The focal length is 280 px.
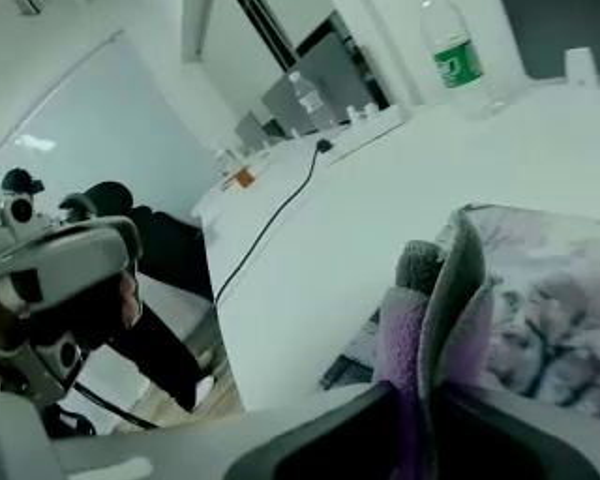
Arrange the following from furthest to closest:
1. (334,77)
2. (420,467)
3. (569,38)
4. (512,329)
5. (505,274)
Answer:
(334,77) > (569,38) > (505,274) > (512,329) > (420,467)

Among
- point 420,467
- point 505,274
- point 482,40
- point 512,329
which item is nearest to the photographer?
point 420,467

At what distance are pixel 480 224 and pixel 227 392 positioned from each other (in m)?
1.909

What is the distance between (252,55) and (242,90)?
500 millimetres

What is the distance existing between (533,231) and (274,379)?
10.63 inches

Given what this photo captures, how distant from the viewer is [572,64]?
224 mm

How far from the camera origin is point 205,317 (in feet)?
9.369

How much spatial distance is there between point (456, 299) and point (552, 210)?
164 millimetres

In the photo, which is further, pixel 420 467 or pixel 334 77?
pixel 334 77

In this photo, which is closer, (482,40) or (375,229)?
(375,229)

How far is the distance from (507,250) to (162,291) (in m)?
3.068

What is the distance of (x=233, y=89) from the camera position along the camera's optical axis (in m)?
2.248

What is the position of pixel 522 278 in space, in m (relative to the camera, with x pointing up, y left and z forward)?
(-0.027, -0.147, 0.150)

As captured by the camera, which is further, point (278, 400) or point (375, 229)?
point (375, 229)

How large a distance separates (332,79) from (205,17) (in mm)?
1600

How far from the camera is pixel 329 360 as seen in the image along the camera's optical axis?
0.775ft

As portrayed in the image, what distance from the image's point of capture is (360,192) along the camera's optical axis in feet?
1.435

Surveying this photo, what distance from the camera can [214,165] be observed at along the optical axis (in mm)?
2685

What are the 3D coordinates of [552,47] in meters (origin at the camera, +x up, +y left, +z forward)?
(0.282, -0.315, 0.240)

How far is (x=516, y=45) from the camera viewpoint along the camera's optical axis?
28.6cm

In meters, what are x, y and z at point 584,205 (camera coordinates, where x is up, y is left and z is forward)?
(0.030, -0.212, 0.142)

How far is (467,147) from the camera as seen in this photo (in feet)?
1.053

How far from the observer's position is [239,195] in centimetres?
119.7
